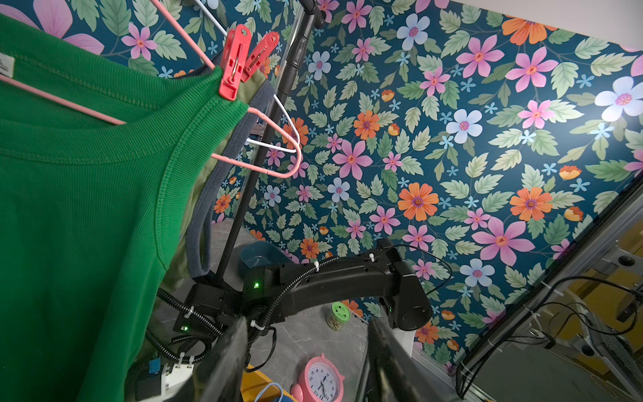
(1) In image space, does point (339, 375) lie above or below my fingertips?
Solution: below
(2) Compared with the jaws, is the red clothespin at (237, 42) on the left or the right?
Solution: left
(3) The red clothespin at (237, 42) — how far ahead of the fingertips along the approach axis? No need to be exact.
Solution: 6 in
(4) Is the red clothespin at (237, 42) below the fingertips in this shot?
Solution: no
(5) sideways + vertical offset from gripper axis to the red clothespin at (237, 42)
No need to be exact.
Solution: 2 in left, 4 in up
